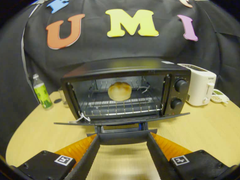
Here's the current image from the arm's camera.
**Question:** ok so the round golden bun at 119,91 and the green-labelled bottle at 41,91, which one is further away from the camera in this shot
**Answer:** the green-labelled bottle

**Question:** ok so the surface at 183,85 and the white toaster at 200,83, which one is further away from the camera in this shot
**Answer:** the white toaster at 200,83

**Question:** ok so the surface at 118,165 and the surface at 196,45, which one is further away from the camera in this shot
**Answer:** the surface at 196,45

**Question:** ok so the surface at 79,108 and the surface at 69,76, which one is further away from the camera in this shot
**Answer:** the surface at 79,108

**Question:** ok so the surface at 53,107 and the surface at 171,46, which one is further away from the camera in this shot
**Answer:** the surface at 171,46

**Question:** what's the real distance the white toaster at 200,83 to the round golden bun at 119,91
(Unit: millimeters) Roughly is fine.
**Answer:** 308 millimeters

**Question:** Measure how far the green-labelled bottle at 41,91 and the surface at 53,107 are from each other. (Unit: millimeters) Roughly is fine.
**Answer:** 121 millimeters

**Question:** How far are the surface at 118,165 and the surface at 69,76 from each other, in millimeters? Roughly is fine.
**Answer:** 266 millimeters

